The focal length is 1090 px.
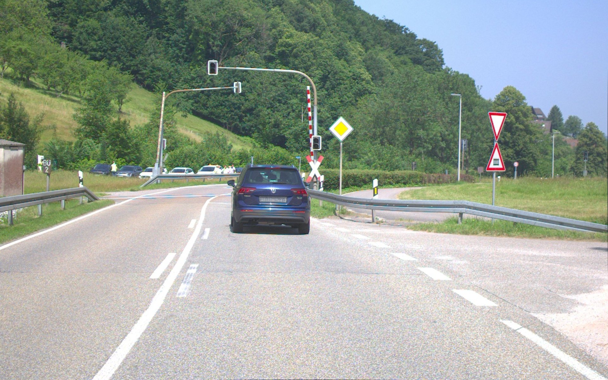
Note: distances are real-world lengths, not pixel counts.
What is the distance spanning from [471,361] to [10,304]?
5.75m

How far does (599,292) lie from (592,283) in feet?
3.61

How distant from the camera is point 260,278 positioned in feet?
49.8

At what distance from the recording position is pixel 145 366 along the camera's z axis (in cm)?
838

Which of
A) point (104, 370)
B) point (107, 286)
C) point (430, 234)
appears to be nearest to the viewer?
point (104, 370)

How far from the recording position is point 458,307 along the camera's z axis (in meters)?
12.3

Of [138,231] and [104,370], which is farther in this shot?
[138,231]

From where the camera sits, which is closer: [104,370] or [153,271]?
[104,370]

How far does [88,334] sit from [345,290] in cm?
464

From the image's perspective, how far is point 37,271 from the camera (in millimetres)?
15985

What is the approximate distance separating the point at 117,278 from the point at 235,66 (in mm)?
34640

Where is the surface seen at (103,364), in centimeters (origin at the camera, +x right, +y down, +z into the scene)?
(-156, 139, 852)

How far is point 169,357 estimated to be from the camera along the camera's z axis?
28.9 feet

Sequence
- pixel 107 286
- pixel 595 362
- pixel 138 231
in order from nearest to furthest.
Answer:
pixel 595 362, pixel 107 286, pixel 138 231

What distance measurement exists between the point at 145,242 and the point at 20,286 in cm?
765

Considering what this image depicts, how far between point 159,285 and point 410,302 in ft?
11.5

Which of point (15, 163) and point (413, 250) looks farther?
point (15, 163)

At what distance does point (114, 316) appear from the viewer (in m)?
11.3

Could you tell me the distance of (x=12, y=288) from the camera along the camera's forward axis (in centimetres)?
1374

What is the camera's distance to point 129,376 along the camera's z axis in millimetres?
7940

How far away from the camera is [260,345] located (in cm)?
955

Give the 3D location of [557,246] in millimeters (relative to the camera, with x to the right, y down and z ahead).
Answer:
(5389, 1259, 22870)

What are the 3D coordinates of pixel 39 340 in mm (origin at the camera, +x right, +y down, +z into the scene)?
(-2327, 1363, 9619)
